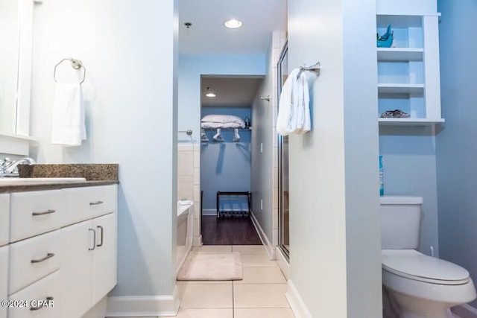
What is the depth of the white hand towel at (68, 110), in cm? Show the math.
Edges: (70, 82), (68, 146)
True size: about 37.8 cm
Size in pixels = sqrt((70 - 68)^2 + (146 - 82)^2) = 64 px
Focal length: about 260 px
Depth = focal length * true size / size in pixels = 260 * 37.8 / 64 = 153.6 cm
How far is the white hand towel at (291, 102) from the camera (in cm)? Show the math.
Edges: (295, 68), (295, 133)
True size: about 34.8 cm
Size in pixels = 133 - 68 = 65 px
Depth = focal length * true size / size in pixels = 260 * 34.8 / 65 = 139.2 cm
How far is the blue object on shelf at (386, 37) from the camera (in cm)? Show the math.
Edges: (388, 25), (388, 47)
True size: about 15.4 cm
Size in pixels = 47 - 25 = 22 px
Depth = focal length * true size / size in pixels = 260 * 15.4 / 22 = 182.0 cm
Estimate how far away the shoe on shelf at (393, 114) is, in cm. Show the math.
Edges: (380, 114), (409, 114)
True size: about 19.6 cm
Size in pixels = 409 - 380 = 29 px
Depth = focal length * true size / size in pixels = 260 * 19.6 / 29 = 175.7 cm
